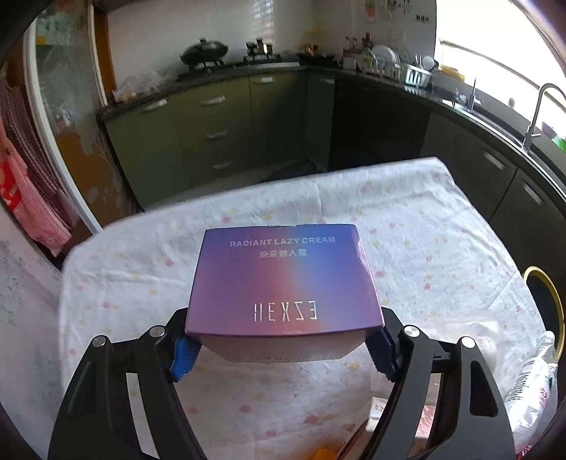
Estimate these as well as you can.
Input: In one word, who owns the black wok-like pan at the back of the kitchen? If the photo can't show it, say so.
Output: Unknown
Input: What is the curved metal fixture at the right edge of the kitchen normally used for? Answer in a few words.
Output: Dispensing water at a sink
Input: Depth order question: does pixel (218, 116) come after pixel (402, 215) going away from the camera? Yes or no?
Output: yes
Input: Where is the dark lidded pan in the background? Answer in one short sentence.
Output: The dark lidded pan is on the stove on the counter.
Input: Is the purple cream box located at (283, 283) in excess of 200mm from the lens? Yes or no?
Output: no
